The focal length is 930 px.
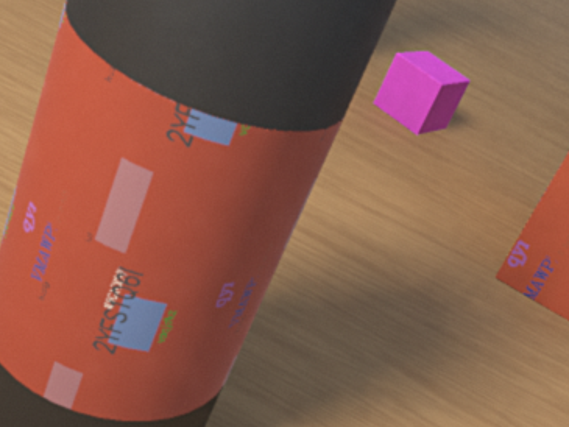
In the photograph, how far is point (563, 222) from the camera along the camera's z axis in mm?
545

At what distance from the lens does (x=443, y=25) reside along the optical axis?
101.6cm

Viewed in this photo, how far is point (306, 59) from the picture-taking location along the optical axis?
25.3 centimetres

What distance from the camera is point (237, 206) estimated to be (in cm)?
27.5

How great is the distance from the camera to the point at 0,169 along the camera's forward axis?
48.4cm

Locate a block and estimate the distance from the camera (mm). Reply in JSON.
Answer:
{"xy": [421, 92], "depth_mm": 714}

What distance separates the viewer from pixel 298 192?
11.39 inches

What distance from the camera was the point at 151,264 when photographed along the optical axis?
0.281m
